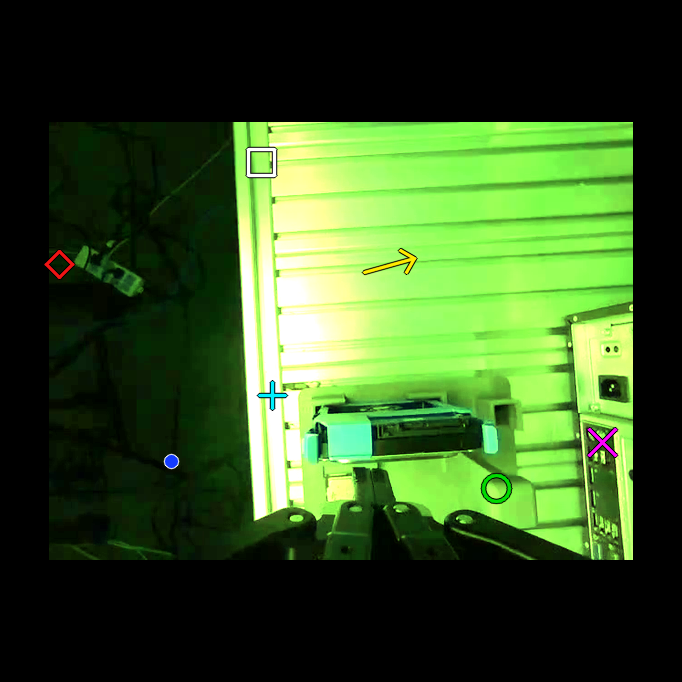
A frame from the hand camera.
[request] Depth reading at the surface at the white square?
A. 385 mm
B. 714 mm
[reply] A
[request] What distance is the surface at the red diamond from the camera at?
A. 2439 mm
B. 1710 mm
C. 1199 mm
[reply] C
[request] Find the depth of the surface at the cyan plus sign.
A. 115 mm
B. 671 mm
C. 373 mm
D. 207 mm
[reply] C
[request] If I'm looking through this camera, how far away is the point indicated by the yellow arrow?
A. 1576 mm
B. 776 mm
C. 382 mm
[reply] C
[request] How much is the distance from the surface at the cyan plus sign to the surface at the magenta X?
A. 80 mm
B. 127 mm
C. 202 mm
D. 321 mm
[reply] D
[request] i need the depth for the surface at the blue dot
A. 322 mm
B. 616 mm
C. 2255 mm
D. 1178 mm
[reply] D
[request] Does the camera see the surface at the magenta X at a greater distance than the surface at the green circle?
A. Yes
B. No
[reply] A
